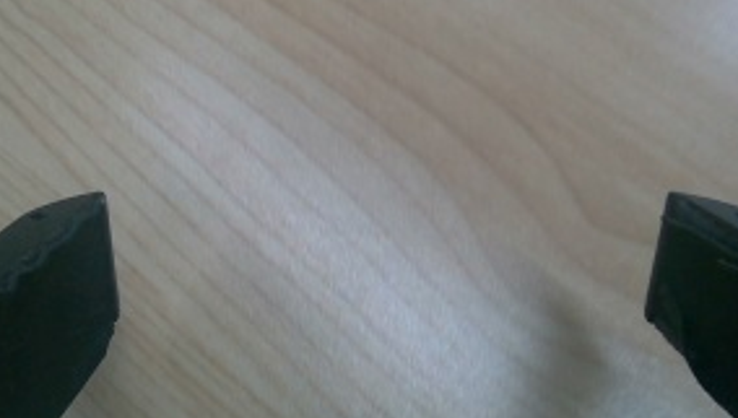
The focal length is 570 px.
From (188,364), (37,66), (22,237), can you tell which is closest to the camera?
(22,237)

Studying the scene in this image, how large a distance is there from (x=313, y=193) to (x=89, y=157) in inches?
1.99

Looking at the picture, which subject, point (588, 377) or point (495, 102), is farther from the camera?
point (495, 102)

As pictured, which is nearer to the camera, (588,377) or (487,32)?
(588,377)

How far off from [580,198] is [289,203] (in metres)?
0.06

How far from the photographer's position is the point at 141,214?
11.7 cm

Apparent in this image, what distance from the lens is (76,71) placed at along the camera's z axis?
0.428ft

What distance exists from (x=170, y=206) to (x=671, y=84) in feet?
0.41

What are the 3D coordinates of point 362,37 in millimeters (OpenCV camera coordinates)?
(-2, -44, 141)

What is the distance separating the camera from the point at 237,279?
11.3 centimetres

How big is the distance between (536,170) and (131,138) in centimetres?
9.2

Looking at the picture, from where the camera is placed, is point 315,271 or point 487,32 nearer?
point 315,271

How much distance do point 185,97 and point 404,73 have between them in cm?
5.3

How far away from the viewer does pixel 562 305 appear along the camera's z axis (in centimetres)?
11.7

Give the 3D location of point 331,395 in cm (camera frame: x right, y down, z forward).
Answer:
(-0.7, 3.5, 10.6)

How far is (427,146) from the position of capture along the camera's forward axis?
0.13 meters

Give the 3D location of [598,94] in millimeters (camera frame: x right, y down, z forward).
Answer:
(56, -28, 140)

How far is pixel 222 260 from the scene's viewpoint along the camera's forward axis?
11.5 cm

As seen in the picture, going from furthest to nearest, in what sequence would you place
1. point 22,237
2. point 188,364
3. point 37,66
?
point 37,66 → point 188,364 → point 22,237

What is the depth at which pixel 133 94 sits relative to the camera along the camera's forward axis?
0.13m

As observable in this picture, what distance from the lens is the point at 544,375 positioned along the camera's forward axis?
11.1cm

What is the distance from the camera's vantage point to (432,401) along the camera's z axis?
0.353 ft

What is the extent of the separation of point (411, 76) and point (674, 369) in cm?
8.3
